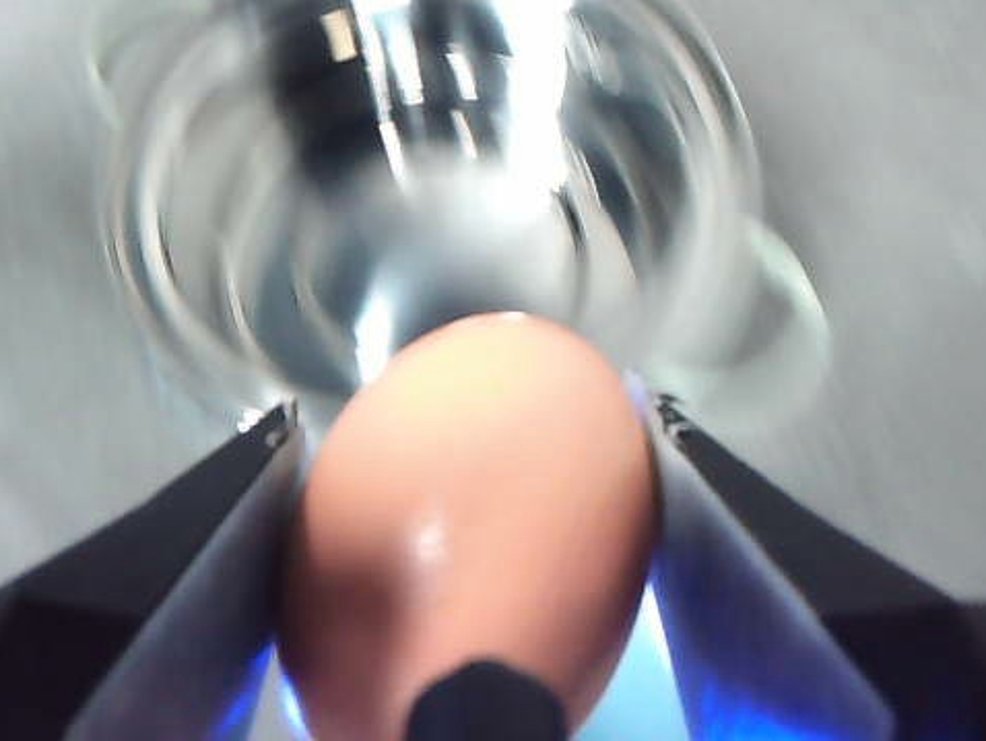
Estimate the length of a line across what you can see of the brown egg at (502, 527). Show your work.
Actual span ≈ 4.3 cm
Edge pixels: (293, 527), (652, 527)
Span in the image = 652 - 293 = 359 px
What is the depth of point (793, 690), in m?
0.084
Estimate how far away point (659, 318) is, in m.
0.316
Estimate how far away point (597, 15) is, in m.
0.362
